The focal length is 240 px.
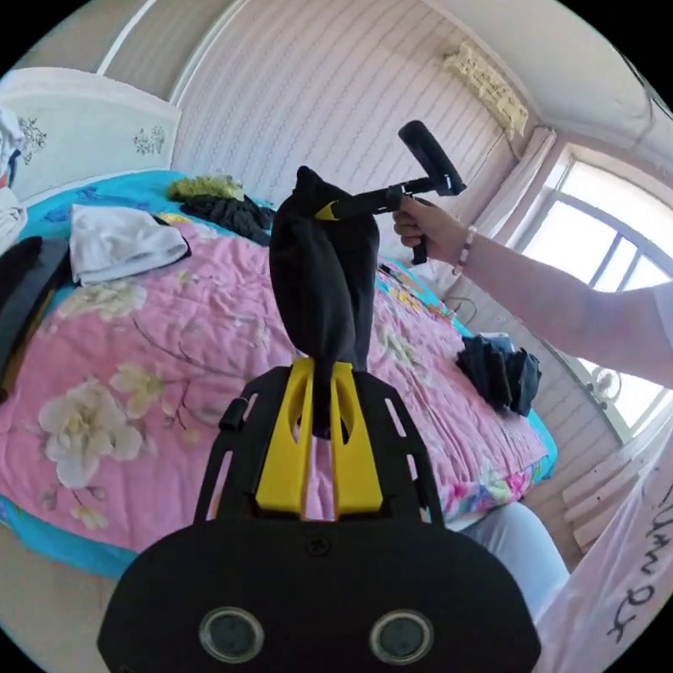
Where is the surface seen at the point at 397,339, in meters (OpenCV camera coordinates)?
(0.253, 0.012, 0.971)

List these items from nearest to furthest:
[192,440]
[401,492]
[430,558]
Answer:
1. [430,558]
2. [401,492]
3. [192,440]

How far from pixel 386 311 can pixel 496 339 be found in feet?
2.051

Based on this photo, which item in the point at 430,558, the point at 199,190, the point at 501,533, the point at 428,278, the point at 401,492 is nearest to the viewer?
the point at 430,558

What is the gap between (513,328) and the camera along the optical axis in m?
2.237

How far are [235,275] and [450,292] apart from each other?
9.841 feet

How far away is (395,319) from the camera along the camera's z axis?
1.128m

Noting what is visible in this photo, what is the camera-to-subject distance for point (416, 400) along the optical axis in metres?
0.671

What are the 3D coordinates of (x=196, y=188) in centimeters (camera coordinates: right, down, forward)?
(-84.0, -92.6, 116.2)

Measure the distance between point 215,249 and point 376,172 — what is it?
220.5cm

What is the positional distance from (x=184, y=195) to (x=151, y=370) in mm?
1286

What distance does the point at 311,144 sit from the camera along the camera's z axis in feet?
6.266

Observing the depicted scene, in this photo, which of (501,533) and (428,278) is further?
(428,278)

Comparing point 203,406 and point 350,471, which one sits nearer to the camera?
point 350,471

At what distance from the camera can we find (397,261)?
2851mm

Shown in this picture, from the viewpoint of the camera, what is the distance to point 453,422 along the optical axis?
0.677m

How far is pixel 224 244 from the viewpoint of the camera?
83.7cm

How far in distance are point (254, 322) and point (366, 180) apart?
7.892 feet

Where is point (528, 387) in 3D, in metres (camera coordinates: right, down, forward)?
(0.980, 0.235, 0.969)

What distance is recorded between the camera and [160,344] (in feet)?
1.198

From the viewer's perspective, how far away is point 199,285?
573mm

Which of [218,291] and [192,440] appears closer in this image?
[192,440]

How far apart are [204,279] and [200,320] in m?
0.189
